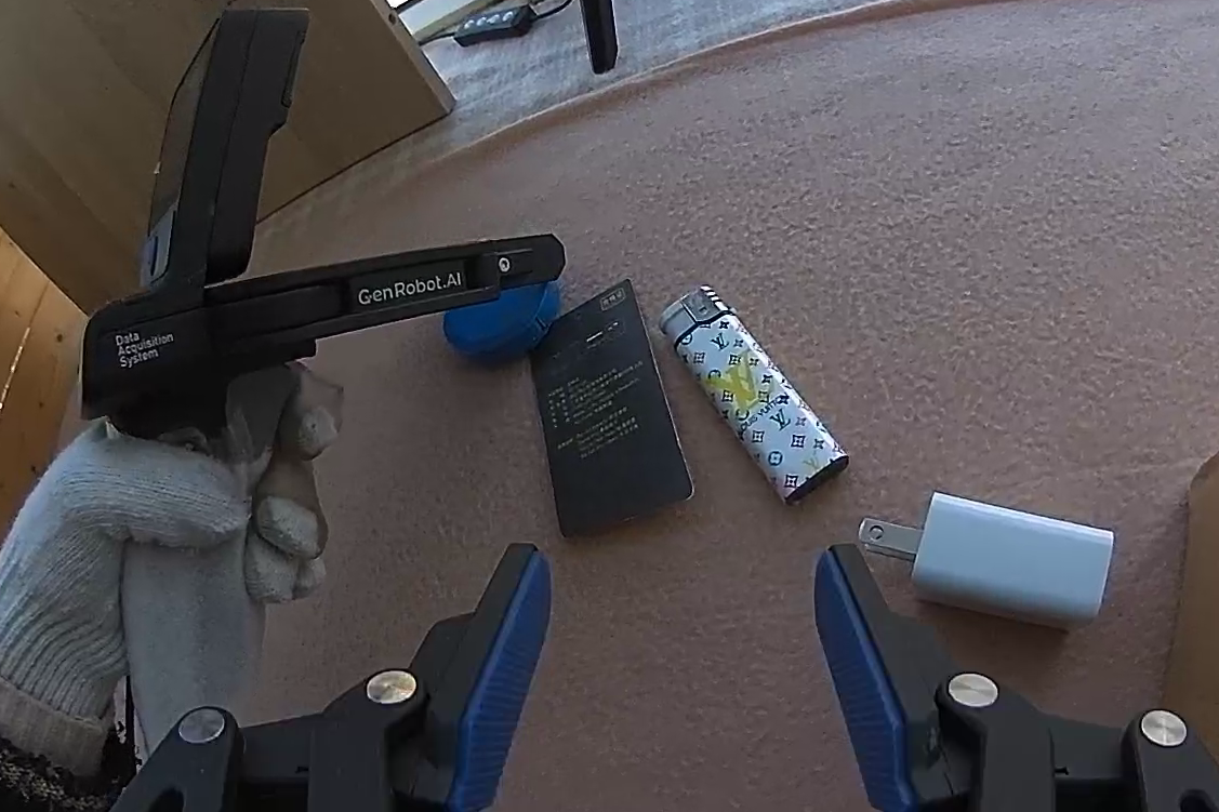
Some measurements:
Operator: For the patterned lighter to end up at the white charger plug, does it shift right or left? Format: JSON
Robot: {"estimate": "right"}
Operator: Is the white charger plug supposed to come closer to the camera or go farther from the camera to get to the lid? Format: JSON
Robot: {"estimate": "farther"}
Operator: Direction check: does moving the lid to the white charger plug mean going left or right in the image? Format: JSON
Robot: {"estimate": "right"}
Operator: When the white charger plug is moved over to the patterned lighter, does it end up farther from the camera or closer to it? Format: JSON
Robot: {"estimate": "farther"}
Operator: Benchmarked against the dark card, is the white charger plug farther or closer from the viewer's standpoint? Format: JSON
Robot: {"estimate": "closer"}
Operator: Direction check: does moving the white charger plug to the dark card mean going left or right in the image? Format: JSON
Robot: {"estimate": "left"}
